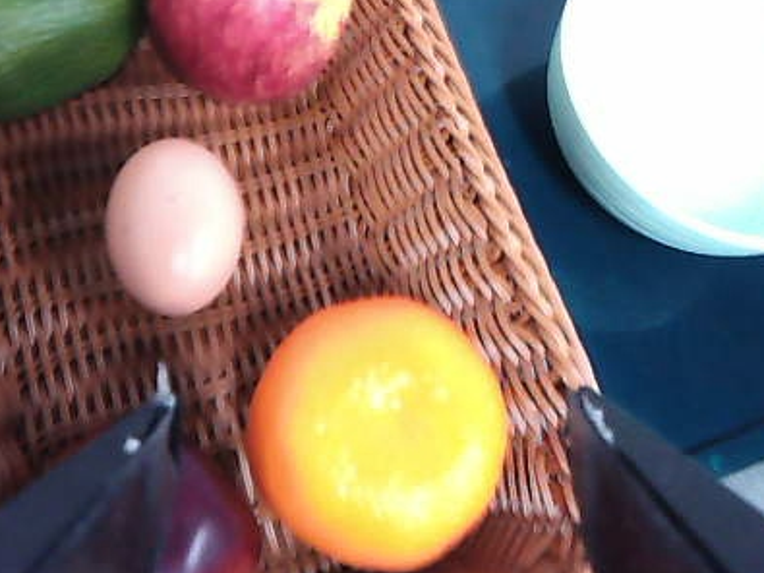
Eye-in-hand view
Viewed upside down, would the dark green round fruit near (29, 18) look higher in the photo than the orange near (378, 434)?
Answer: no
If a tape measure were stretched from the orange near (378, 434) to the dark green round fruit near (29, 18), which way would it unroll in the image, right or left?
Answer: left
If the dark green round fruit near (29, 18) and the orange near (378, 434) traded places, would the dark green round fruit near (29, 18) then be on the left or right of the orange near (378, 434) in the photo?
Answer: right
